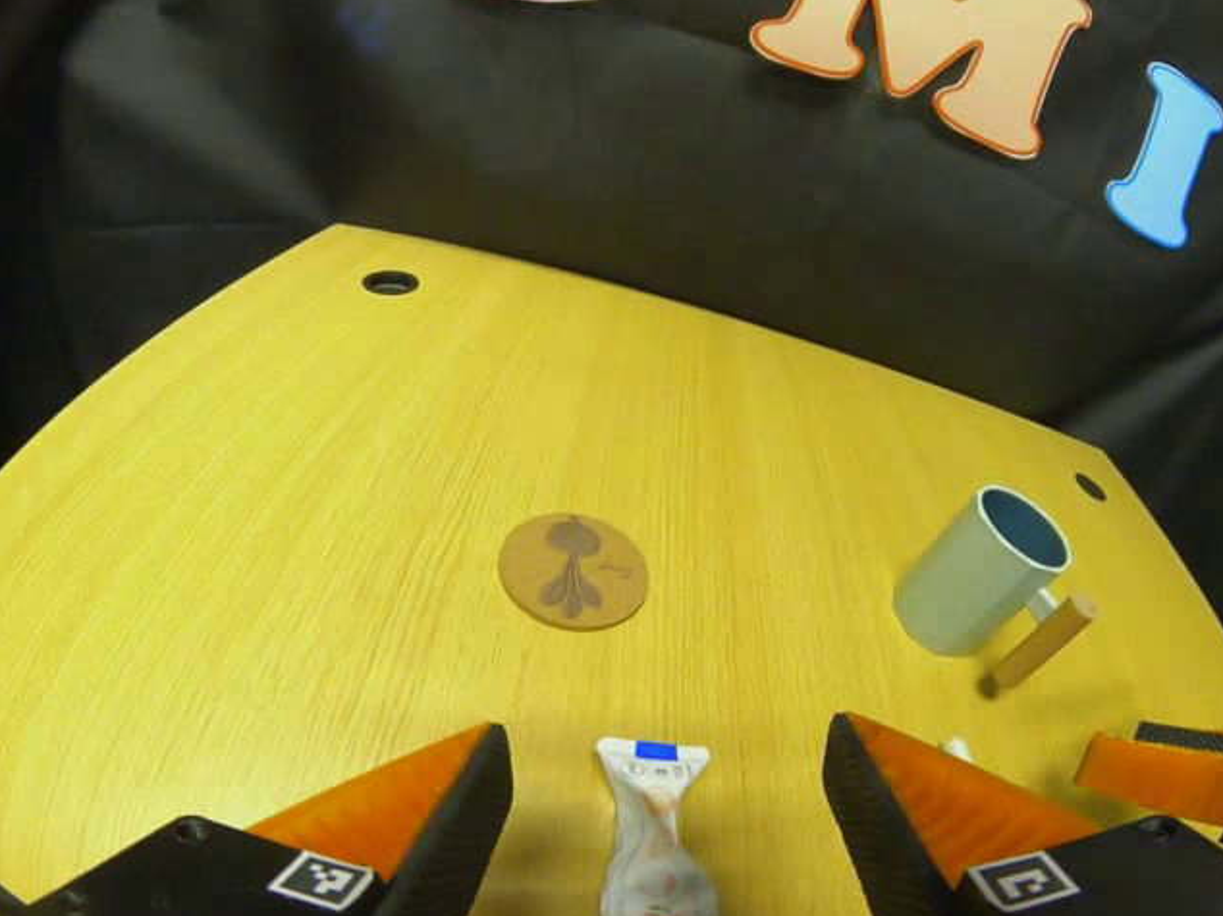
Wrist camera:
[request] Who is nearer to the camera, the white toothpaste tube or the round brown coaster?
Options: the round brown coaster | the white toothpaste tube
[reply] the white toothpaste tube
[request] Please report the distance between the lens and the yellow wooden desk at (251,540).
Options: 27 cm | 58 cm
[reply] 27 cm
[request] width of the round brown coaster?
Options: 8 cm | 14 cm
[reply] 8 cm
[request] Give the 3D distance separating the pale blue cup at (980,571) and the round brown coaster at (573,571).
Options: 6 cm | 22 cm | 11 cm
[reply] 22 cm
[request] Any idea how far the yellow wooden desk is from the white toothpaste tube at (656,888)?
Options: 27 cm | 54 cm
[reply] 27 cm
